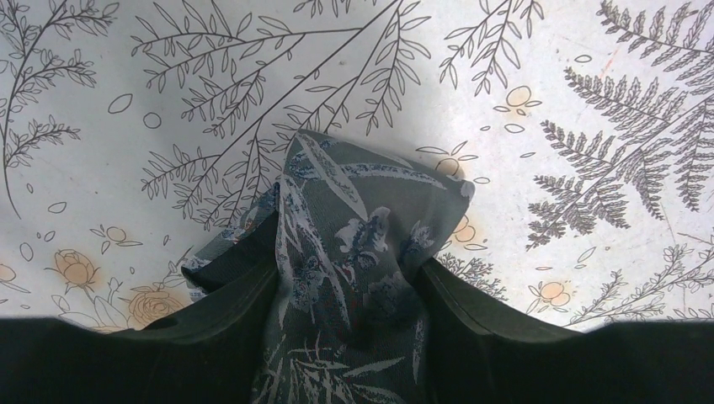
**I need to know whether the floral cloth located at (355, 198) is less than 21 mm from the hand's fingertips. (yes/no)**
No.

